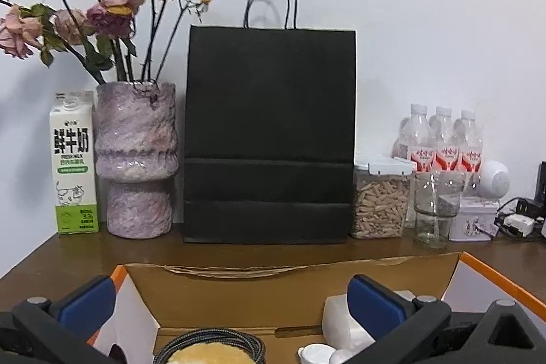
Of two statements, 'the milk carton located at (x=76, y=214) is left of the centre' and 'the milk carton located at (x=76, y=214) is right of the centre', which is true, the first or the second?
the first
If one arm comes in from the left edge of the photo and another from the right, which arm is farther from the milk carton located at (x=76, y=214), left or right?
right
